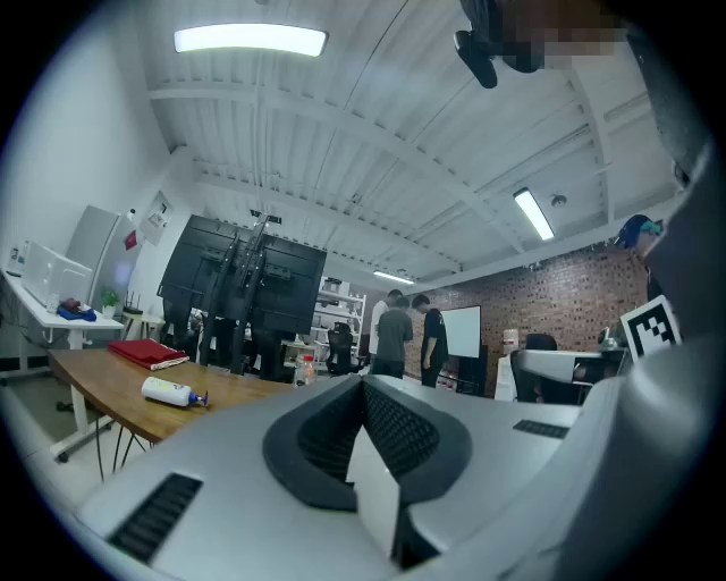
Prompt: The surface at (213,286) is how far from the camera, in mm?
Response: 999mm

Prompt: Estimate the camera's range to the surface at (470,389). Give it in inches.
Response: 111.2in

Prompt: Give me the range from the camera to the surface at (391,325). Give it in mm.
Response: 2191mm

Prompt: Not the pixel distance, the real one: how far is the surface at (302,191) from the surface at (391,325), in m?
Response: 2.559m

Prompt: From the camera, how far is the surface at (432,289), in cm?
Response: 509.9cm

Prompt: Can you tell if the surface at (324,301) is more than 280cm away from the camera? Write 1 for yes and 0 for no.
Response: 1

